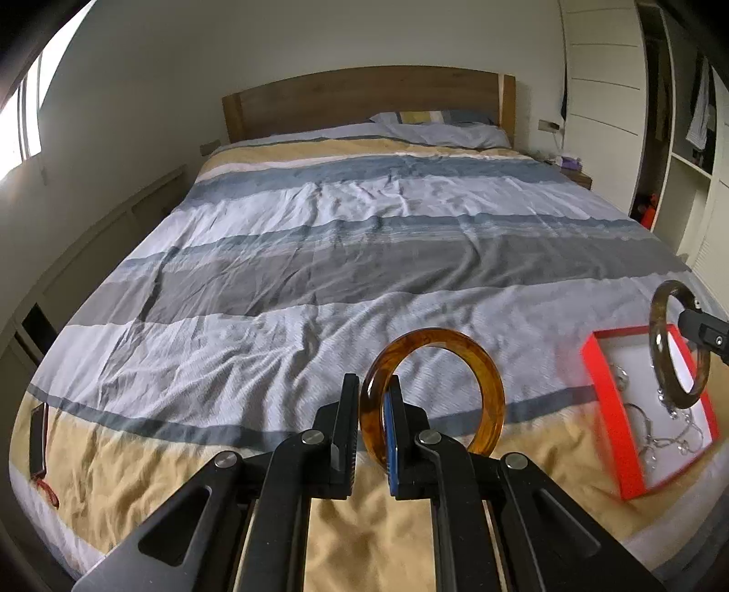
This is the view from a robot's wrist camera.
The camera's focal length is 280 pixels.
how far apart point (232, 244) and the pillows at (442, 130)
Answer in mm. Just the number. 1285
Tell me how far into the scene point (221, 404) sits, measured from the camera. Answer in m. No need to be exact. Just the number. 0.26
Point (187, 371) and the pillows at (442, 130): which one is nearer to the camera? point (187, 371)
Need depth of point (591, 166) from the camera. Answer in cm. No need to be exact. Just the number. 125
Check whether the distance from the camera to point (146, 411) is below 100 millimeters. No
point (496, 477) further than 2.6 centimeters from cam Yes
